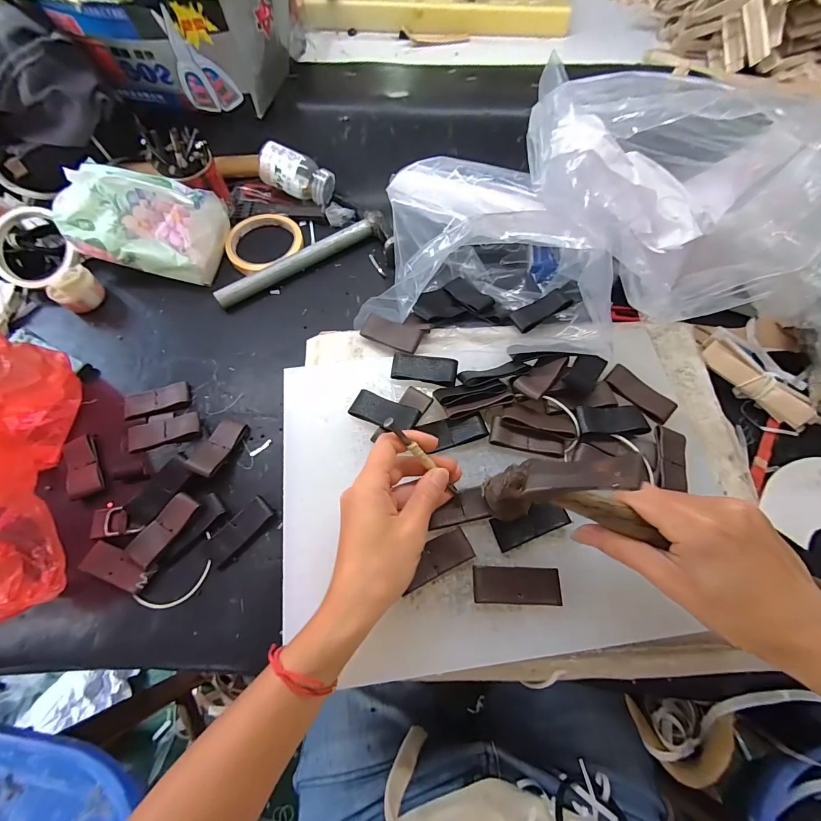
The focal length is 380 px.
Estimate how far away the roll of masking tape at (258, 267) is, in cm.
47.0
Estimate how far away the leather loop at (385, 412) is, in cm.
32.9
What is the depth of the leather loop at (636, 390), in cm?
34.1
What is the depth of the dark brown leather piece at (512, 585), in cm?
28.3
